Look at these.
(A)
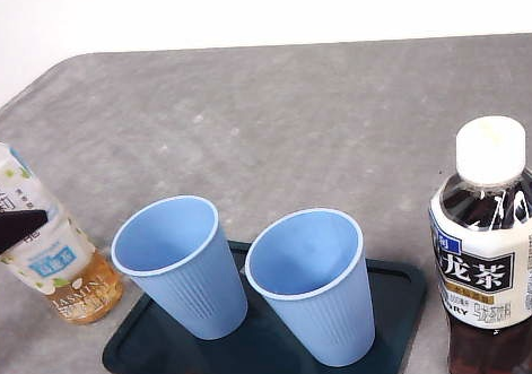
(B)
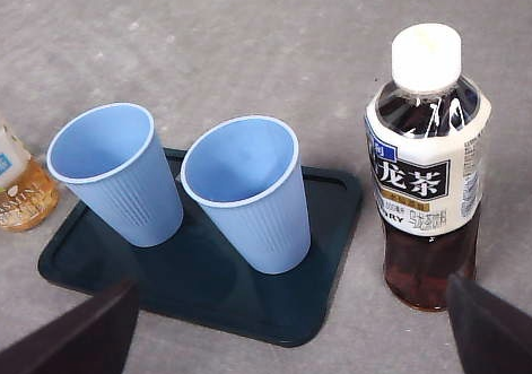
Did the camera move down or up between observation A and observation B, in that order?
Down.
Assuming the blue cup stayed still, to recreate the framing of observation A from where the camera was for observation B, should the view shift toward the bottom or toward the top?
Toward the top.
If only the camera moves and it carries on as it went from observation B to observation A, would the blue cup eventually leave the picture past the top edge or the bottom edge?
The bottom edge.
